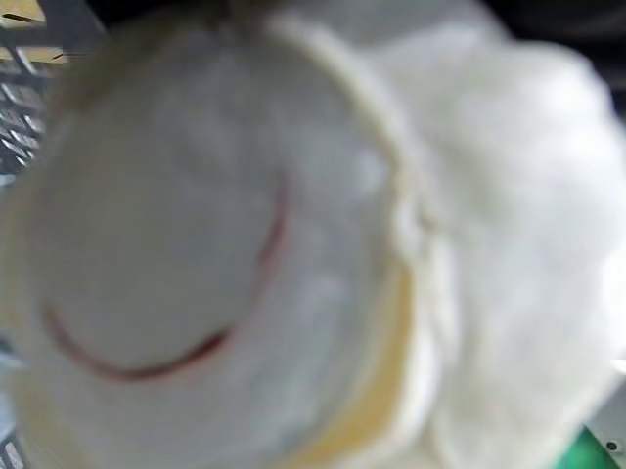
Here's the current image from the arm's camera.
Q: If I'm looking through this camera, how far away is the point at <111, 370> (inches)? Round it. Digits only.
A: 4
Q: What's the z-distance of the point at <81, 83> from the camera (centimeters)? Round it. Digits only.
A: 11
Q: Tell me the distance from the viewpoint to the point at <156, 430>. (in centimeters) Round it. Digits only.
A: 11
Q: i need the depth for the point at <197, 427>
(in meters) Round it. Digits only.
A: 0.10
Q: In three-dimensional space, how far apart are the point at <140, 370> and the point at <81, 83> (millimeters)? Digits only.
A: 111
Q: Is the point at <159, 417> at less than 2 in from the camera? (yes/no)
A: no
